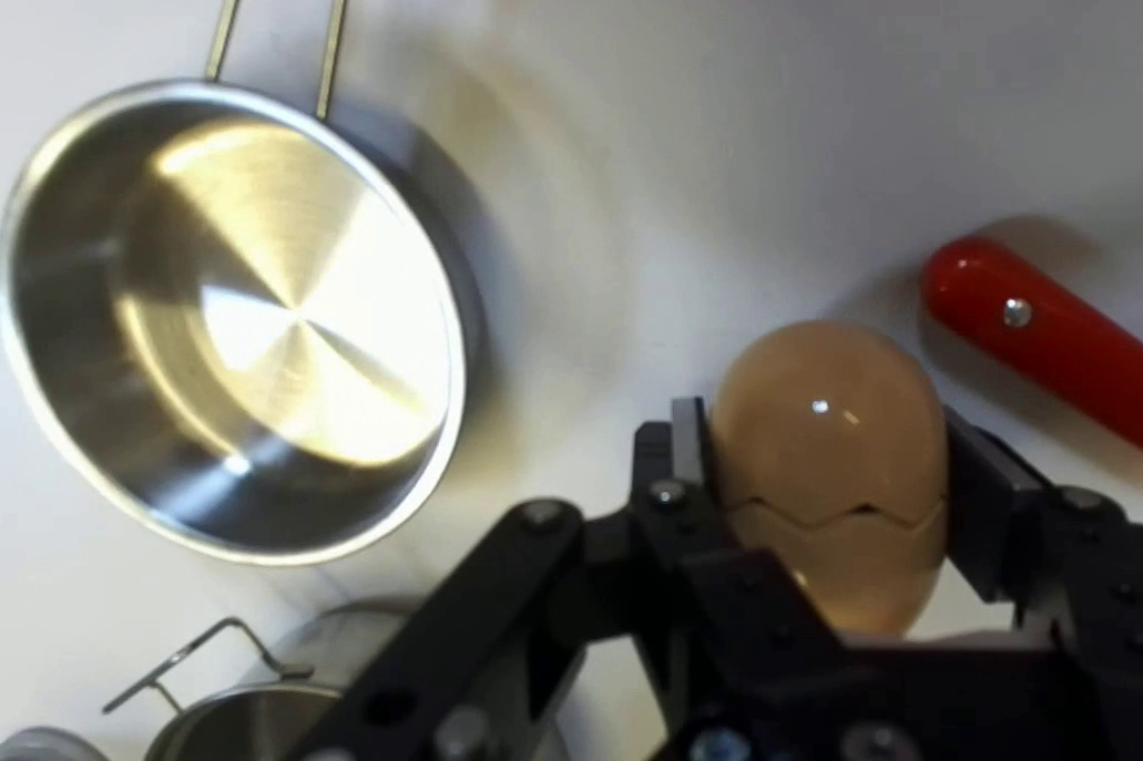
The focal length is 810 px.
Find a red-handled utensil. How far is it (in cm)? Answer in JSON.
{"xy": [1122, 378], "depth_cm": 15.0}
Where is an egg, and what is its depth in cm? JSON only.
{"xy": [830, 394], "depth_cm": 14.5}
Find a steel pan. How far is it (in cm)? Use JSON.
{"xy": [241, 324], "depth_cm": 19.1}
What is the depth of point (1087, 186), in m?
0.157
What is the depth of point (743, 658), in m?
0.086
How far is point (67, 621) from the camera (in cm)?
24.0
